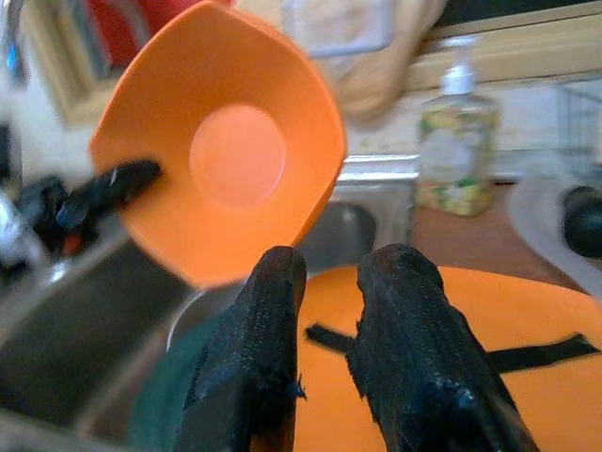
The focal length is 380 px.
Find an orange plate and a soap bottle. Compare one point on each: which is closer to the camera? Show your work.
Orange plate: at (220, 101), depth ≈ 32.9 cm
Soap bottle: at (458, 121), depth ≈ 39.3 cm
Compare the depths: 32.9 < 39.3
Answer: orange plate
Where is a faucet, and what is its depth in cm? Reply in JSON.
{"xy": [138, 27], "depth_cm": 59.1}
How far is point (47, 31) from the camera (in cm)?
69.1
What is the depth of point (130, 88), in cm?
31.0
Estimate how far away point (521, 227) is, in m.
0.36
